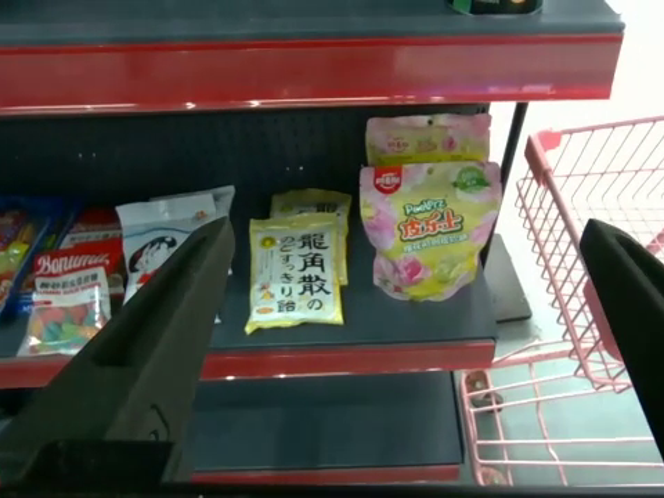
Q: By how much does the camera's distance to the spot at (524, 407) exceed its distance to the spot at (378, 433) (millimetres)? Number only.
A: 182
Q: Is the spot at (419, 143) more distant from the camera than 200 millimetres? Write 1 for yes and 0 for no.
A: 1
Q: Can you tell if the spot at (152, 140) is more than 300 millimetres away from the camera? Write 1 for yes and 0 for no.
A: 1
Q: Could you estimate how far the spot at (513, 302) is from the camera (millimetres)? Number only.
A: 1209
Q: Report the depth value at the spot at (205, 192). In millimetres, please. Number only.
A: 703
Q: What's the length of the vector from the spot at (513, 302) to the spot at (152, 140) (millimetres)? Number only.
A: 971
